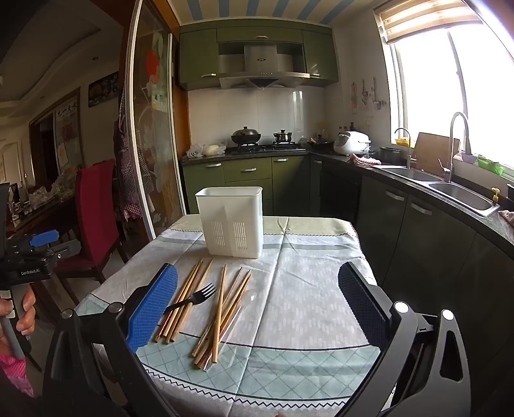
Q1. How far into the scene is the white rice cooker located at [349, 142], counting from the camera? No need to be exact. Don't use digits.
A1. Five feet.

